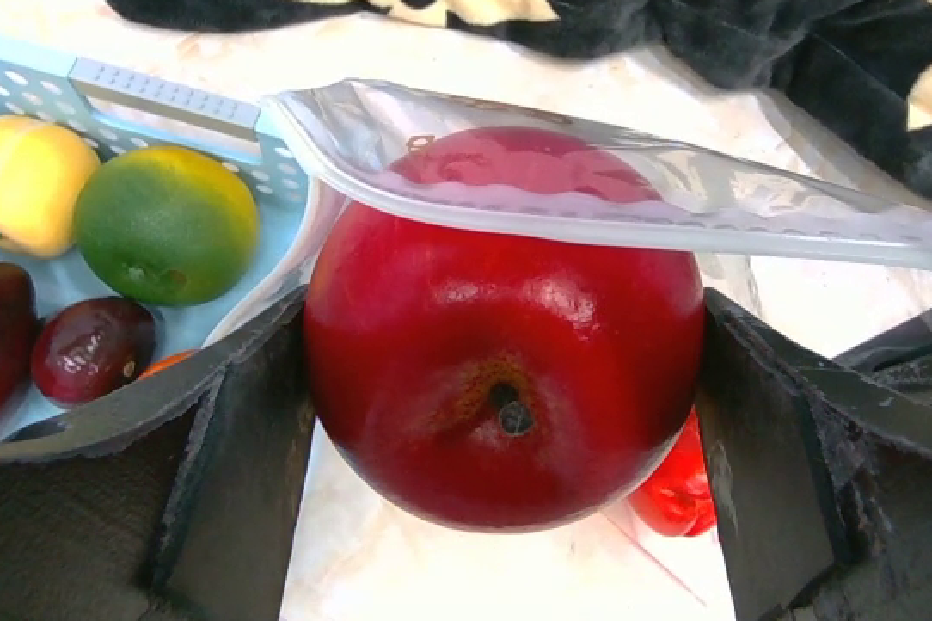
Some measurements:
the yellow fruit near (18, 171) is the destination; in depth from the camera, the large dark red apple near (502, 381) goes farther
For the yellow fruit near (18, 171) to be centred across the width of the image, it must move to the right.
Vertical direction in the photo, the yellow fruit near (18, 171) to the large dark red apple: down.
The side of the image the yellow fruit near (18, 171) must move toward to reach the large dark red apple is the right.
